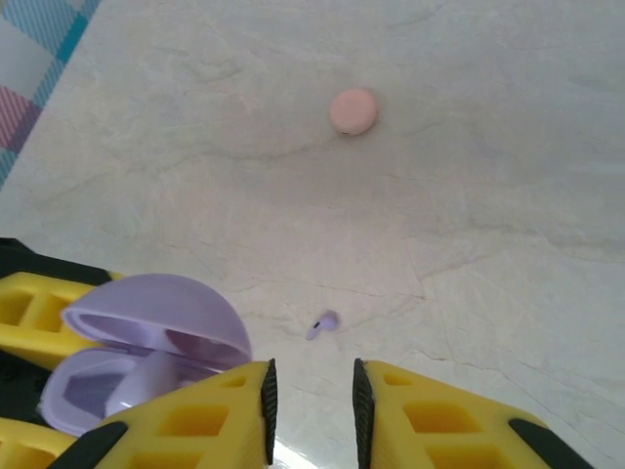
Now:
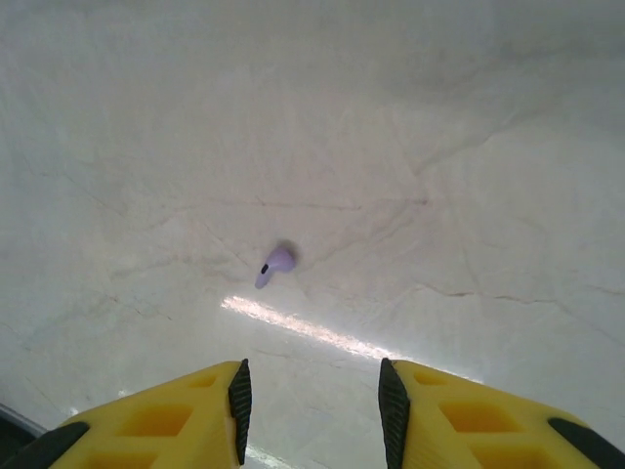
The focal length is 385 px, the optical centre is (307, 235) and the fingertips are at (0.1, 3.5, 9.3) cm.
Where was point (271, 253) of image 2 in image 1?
[321, 316]
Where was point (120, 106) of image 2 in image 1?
[240, 214]
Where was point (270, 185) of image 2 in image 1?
[328, 274]
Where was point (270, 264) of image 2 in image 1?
[320, 322]
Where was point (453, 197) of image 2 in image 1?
[439, 297]
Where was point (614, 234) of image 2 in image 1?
[531, 330]
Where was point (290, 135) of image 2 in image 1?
[346, 247]
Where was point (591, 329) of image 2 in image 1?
[520, 391]
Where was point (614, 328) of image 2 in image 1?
[534, 391]
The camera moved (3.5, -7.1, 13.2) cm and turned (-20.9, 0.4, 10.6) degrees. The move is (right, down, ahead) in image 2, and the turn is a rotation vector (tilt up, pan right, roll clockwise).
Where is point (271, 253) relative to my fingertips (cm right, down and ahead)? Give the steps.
Match in image 1: (321, 316)
Lens distortion: small
With the camera's turn undone = (321, 316) rotated by (20.9, -0.4, -10.6) degrees = (320, 171)
Parallax in y = 171 - 253 = -82 px
Pixels from centre = 171 - 235 = -64 px
Depth = (focal length * move down - pixels from centre * move ahead) / parallax = (385 * (-7.1) - (-64) * 13.2) / (-82) = (-2733.5 - (-844.8)) / (-82) = -1888.7 / (-82) = 23.0 cm
Right of the camera = (x - centre x) * depth / focal length = (271 - 307) * 23.0 / 385 = -2.2 cm
Down from the camera = (y - centre y) * depth / focal length = (253 - 235) * 23.0 / 385 = 1.1 cm
Offset = (right, down, depth) - fingertips = (-2.2, 1.1, 23.0) - (0.1, 3.5, 9.3) = (-2.3, -2.4, 13.7) cm
If I closed now, would that point be between the fingertips? no
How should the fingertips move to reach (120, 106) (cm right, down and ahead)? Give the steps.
Match in image 1: (240, 214)
Lens distortion: small
With the camera's turn undone = (240, 214) rotated by (20.9, -0.4, -10.6) degrees = (215, 79)
Parallax in x = 215 - 120 = 95 px
Pixels from centre = 215 - 307 = -92 px
Depth = (focal length * move right - pixels from centre * move ahead) / parallax = (385 * 3.5 - (-92) * 13.2) / 95 = (1347.5 - (-1214.4)) / 95 = 2561.9 / 95 = 27.0 cm
Right of the camera ≈ -13.2 cm
Down from the camera ≈ -9.1 cm
Offset = (right, down, depth) - fingertips = (-13.2, -9.1, 27.0) - (0.1, 3.5, 9.3) = (-13.3, -12.6, 17.7) cm
If I closed now, would that point be between the fingertips? no
